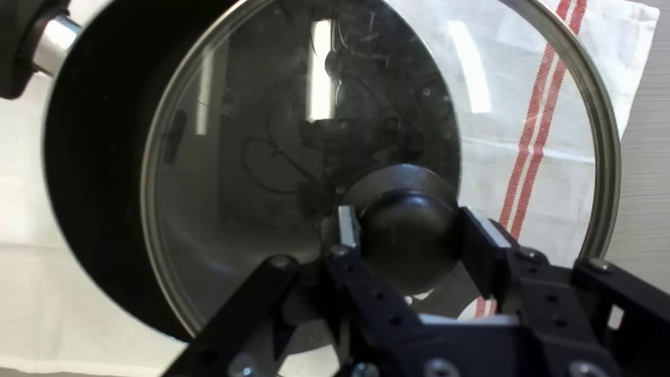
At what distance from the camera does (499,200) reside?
362 millimetres

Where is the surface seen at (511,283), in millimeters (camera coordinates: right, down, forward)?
(52, 28, 115)

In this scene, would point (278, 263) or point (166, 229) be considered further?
point (166, 229)

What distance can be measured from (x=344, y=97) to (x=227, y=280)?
4.60 inches

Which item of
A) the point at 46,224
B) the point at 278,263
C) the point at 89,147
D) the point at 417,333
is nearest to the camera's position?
the point at 417,333

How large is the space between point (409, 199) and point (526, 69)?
247mm

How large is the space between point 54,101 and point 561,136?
38.3 centimetres

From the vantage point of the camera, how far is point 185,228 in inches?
8.04

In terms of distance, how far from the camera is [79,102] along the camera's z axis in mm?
219

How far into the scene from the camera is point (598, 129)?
7.88 inches

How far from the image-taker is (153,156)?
0.195m

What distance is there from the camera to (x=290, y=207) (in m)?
0.205

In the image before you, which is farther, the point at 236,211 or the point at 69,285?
the point at 69,285

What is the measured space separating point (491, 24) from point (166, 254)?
11.74 inches

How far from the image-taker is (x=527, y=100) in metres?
0.337

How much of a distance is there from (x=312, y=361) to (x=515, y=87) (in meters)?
0.325

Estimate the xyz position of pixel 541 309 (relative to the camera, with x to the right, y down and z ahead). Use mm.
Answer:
(49, 29, 92)

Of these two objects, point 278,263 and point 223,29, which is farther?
point 223,29

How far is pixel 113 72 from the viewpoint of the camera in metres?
0.228

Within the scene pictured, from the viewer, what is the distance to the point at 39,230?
0.331 m

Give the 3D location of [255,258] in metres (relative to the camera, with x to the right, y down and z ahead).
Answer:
(-0.044, 0.038, 0.210)

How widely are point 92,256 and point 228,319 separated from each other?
184 mm

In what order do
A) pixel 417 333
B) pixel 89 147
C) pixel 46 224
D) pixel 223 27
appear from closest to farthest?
pixel 417 333
pixel 223 27
pixel 89 147
pixel 46 224
